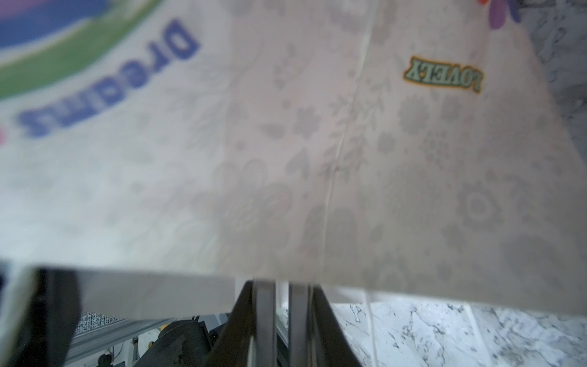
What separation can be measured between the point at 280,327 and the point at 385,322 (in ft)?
0.55

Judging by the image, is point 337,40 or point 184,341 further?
point 184,341

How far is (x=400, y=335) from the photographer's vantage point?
0.18m

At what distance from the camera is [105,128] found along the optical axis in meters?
0.05

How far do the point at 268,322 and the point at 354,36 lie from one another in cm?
8.8

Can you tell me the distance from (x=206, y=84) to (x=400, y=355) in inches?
9.47

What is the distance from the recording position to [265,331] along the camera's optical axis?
6.5 cm

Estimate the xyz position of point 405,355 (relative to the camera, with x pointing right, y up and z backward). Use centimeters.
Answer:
(10.3, -14.2, -17.4)

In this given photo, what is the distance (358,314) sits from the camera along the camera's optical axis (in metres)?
0.20

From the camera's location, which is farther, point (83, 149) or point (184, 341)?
point (184, 341)

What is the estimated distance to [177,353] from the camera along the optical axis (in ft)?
0.73

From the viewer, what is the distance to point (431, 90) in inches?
2.80

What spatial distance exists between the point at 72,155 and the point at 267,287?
0.06m

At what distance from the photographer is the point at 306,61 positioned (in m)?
0.06

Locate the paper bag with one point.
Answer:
(317, 159)

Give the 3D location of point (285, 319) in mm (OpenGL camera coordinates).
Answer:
(0, -48, -74)

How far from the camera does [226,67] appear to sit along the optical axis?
0.169 ft

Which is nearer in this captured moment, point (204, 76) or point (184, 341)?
point (204, 76)
